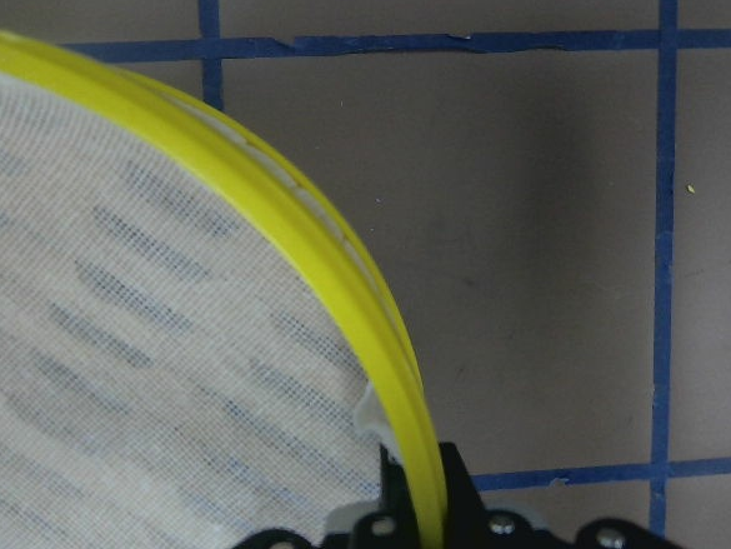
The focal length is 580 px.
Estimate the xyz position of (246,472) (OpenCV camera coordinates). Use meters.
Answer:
(-0.032, 0.054, 0.160)

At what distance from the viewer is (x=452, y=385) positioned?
316 millimetres

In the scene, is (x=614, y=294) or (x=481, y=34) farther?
(x=614, y=294)

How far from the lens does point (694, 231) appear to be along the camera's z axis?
12.21 inches

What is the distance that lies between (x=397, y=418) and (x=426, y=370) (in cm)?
20.2

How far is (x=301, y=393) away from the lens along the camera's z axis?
0.152 m

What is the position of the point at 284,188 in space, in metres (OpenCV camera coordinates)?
(-0.015, -0.016, 0.111)

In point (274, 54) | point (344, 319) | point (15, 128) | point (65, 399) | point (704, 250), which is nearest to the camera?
point (344, 319)

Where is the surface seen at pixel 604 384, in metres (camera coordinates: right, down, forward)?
(0.132, 0.061, 0.320)

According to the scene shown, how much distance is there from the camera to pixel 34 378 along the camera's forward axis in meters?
0.159

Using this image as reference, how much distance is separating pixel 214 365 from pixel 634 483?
0.277 metres

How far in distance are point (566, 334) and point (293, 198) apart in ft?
0.796

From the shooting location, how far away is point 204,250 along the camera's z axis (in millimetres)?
144

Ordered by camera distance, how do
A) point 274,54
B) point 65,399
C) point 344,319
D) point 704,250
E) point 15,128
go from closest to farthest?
point 344,319, point 15,128, point 65,399, point 274,54, point 704,250

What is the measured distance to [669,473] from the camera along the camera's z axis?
32.9 centimetres

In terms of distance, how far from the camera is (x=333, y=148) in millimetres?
296

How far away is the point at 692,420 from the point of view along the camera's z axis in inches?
12.79

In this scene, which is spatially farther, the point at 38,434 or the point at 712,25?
the point at 712,25

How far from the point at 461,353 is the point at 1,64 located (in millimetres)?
253

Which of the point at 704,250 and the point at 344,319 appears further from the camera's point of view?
the point at 704,250

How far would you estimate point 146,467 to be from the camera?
0.162 m

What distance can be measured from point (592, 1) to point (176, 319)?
263 mm

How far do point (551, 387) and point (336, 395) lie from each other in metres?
0.203
